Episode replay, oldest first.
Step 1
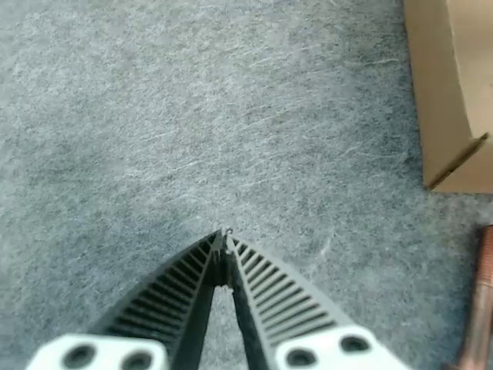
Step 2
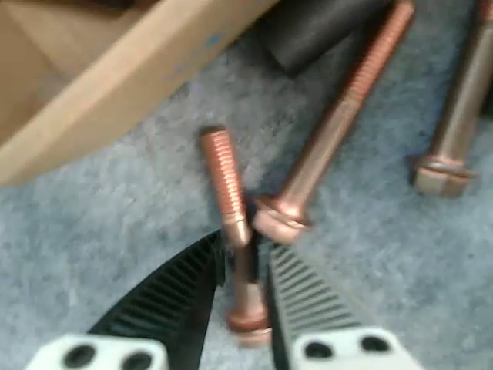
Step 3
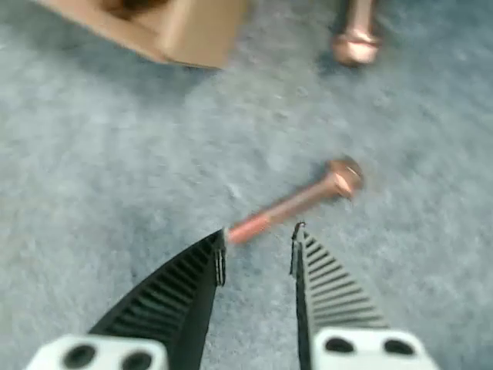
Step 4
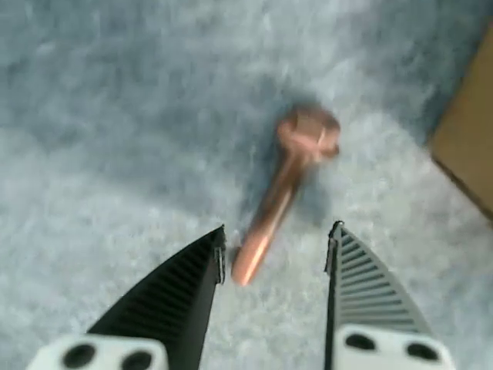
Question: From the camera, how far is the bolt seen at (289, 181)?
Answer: The depth is 12.1 cm.

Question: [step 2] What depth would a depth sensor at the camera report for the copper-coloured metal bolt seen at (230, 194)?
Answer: It's roughly 12.0 cm from the lens.

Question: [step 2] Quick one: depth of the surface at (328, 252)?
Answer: Looks like 12.5 cm.

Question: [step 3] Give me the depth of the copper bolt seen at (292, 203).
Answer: About 17.5 cm from the camera.

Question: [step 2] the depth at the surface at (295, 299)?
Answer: Depth: 9.4 cm.

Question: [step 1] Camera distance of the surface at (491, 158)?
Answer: About 13.4 cm from the camera.

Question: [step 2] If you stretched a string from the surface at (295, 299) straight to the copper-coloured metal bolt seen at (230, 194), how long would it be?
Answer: It's about 4.3 cm.

